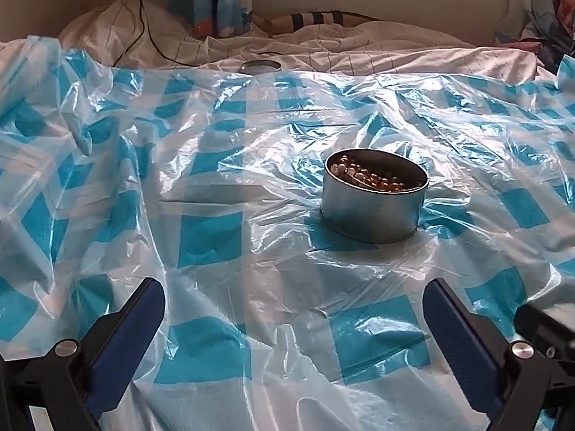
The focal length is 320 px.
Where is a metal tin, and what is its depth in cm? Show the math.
Location: (365, 215)
Endpoints: (323, 182), (420, 209)
Size in pixels = sqrt((420 - 323)**2 + (209 - 182)**2) = 101 px
Real size ~ 8.9 cm
Distance from the camera = focal length * real size / size in pixels = 320 * 8.9 / 101 = 28.2 cm
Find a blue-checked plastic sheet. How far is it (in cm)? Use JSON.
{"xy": [295, 394], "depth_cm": 14.4}
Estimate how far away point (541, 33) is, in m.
0.928
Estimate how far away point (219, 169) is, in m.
0.329
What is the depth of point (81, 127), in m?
0.388
